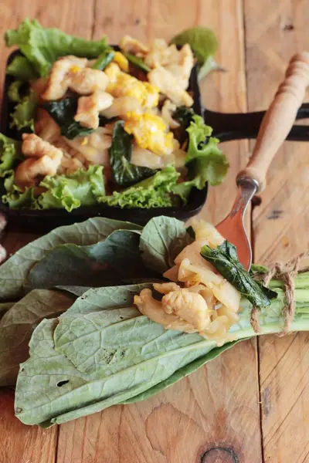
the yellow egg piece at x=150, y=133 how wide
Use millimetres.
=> 26 mm
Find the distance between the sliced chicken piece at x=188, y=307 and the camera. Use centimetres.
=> 52.8 cm
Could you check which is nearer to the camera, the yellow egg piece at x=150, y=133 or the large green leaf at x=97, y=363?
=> the large green leaf
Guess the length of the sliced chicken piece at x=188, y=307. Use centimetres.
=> 3.2 cm
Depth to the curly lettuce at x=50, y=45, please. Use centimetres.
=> 68.2 cm
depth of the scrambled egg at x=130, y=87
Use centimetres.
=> 63.7 cm
